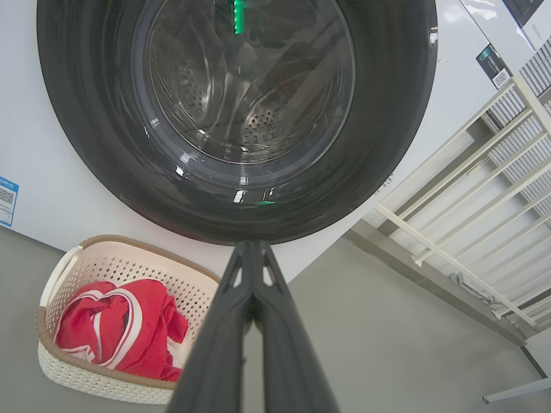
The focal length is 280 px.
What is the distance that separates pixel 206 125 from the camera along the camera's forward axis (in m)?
0.457

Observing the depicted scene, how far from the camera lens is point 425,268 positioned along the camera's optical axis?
1.924m

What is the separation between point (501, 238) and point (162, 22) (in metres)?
2.295

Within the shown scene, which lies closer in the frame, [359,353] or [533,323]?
[359,353]

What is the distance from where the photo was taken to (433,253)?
1875 millimetres

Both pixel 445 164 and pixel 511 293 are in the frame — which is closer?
pixel 445 164

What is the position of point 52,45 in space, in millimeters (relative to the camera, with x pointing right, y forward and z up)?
(-262, 314, 191)

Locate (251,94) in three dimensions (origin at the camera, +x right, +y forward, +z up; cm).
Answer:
(-3.6, 43.5, 17.1)

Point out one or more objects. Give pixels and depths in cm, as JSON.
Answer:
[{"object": "white railing", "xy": [525, 189], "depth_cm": 166.5}]

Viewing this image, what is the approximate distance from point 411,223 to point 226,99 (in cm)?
178.1

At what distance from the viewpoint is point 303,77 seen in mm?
414

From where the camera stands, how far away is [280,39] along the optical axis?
38.9cm

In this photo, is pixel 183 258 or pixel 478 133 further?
pixel 478 133

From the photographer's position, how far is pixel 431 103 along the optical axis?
0.422 metres

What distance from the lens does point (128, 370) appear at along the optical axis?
0.400 m

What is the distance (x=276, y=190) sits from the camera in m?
0.473

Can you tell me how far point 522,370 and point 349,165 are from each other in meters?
2.539

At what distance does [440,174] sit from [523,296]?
148.8 centimetres
